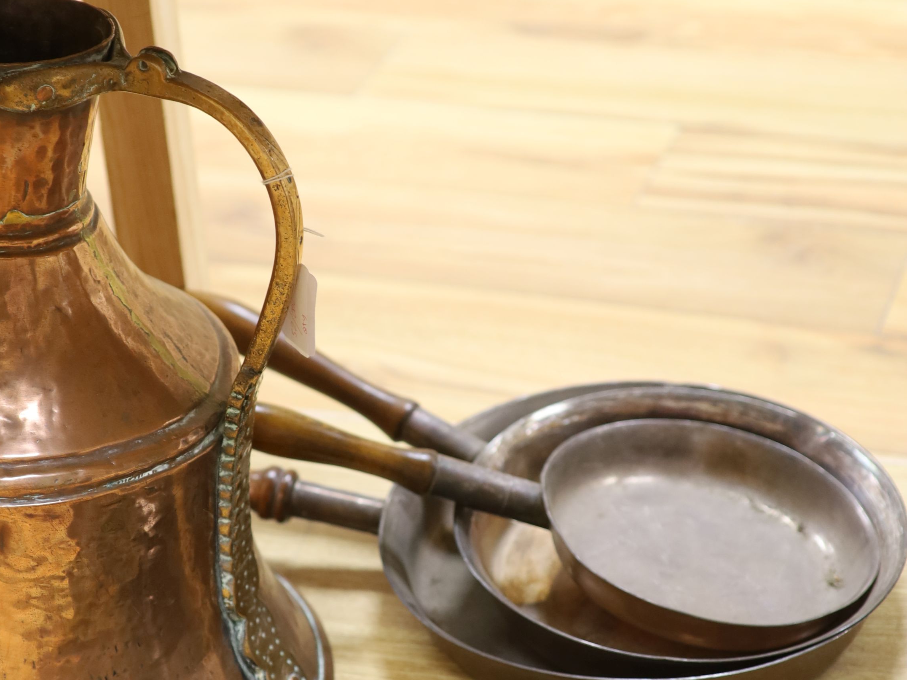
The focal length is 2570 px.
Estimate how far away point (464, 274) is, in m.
1.81
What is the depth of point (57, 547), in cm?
108.8
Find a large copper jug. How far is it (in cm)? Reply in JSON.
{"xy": [49, 470], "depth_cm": 107.6}
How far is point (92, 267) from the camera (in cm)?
111.0
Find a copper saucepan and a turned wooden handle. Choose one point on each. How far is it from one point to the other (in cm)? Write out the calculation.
Copper saucepan: pixel (628, 510), depth ≈ 131.2 cm
Turned wooden handle: pixel (397, 463), depth ≈ 126.1 cm
Difference in the image plane ≈ 12.2 cm
Depth difference = 131.2 - 126.1 = 5.1 cm
Total distance = sqrt(difference in the image plane^2 + depth difference^2) = sqrt(12.2^2 + 5.1^2) = 13.2 cm
